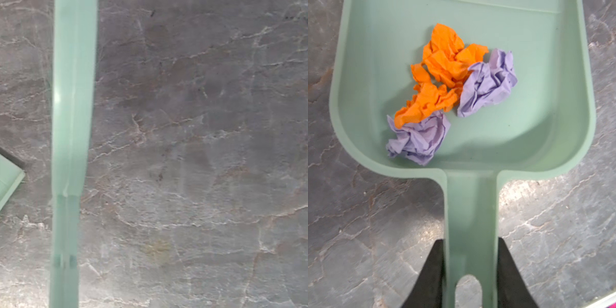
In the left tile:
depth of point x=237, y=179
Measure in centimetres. Looks like 26.0 centimetres.
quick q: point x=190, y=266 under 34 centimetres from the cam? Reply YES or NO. YES
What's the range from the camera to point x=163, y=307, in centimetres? Estimated at 24.8 centimetres.
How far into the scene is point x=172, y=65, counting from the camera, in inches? Somewhere near 10.2 inches.
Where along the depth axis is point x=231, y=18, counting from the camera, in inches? Estimated at 10.5 inches.
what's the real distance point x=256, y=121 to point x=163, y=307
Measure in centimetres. roughly 14.3 centimetres
